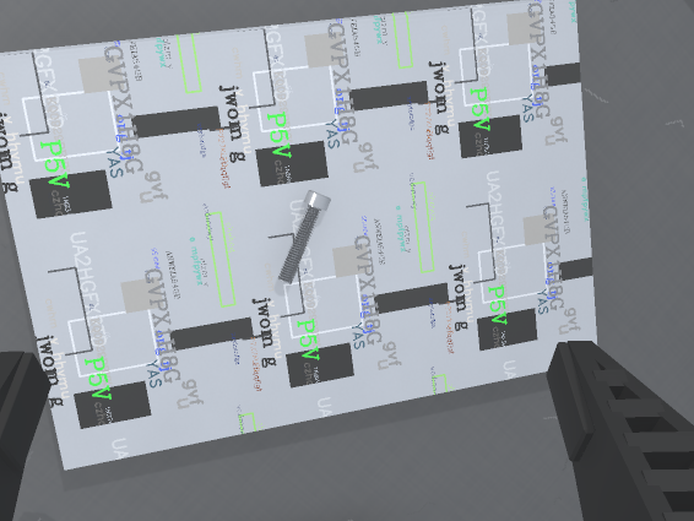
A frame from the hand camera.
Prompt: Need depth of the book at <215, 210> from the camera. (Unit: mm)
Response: 203 millimeters

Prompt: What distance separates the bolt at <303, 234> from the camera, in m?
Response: 0.205 meters

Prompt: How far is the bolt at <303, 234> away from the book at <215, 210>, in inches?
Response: 1.1 inches

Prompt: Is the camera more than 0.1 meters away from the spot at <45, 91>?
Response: yes

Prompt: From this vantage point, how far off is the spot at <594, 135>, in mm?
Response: 245 millimeters

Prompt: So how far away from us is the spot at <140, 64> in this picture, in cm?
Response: 19.2 centimeters

